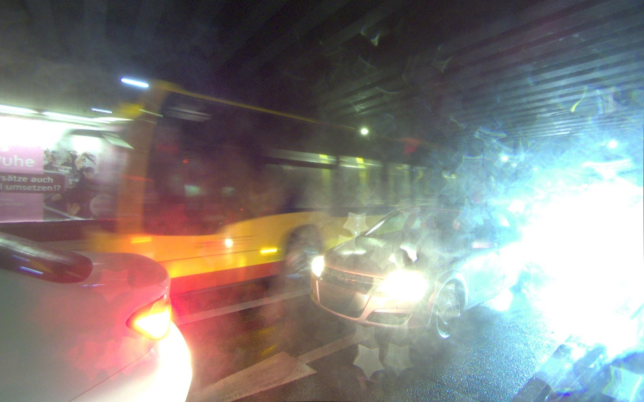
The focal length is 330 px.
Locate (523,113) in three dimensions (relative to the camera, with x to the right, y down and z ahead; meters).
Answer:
(9.65, -3.78, 15.66)

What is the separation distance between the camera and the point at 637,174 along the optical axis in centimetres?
5268

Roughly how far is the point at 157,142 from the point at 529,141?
24600 millimetres

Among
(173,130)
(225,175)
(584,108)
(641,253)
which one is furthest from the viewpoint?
(584,108)

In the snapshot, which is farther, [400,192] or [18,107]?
[400,192]

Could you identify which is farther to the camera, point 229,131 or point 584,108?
point 584,108

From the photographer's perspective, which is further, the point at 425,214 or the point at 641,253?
the point at 641,253

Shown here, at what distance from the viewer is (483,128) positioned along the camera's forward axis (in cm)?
1861

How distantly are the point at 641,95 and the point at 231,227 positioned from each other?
51.6ft

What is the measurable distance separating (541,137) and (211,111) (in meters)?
23.2

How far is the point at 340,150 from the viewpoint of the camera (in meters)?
6.26

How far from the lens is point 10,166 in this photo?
8040 millimetres

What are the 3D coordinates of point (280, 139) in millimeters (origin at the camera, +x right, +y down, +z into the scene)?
(-595, -881, 5279)

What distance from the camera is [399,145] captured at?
7.88m

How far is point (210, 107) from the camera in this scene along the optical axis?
441 centimetres

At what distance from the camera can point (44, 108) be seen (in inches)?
335

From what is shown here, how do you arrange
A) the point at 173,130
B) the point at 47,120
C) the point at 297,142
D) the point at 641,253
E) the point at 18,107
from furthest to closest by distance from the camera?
the point at 641,253
the point at 47,120
the point at 18,107
the point at 297,142
the point at 173,130

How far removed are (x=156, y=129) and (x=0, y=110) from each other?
267 inches

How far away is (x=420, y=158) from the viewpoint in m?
8.47

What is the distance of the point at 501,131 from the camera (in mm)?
19588

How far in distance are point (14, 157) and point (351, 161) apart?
26.7 ft

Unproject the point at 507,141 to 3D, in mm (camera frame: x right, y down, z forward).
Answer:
(12925, -3669, 22679)

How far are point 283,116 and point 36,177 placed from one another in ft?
23.7
